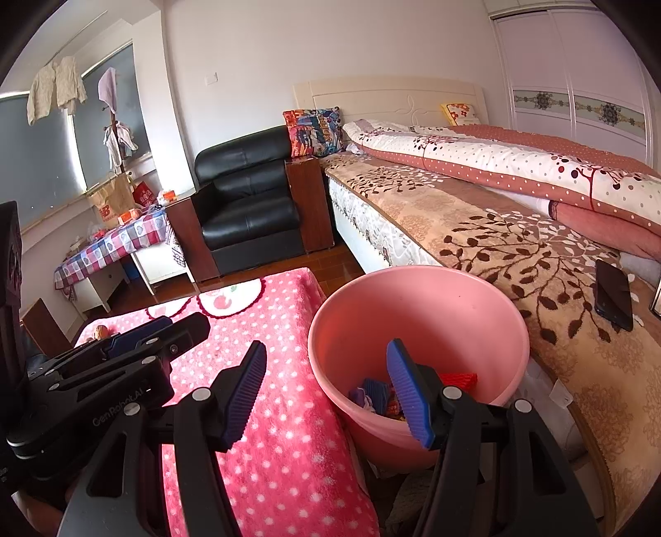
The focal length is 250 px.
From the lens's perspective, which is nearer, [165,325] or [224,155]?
[165,325]

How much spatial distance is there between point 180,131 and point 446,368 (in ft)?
6.993

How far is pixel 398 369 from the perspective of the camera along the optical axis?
0.100 meters

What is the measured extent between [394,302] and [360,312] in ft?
0.169

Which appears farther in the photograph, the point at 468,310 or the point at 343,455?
the point at 468,310

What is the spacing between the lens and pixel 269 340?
298 mm

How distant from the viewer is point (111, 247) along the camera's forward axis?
3.871 ft

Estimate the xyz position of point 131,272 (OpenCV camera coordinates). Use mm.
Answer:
(-1730, -67, 1735)

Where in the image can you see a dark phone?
(614, 293)

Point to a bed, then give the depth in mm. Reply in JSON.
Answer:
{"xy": [517, 231], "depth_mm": 352}

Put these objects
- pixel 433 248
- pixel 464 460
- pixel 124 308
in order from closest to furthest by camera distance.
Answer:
pixel 464 460
pixel 433 248
pixel 124 308

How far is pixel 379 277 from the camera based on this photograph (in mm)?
317

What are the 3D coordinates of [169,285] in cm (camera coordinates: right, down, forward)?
(-111.7, 3.6, 153.6)

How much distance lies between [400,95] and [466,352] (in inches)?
79.82

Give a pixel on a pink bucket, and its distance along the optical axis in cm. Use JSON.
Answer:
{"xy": [417, 314], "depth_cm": 33.5}

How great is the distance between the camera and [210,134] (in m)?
1.565

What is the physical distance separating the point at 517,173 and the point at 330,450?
60.0 centimetres

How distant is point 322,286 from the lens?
4.006 feet

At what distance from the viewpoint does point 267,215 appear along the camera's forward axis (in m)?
1.313

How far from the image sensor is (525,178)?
0.388 meters
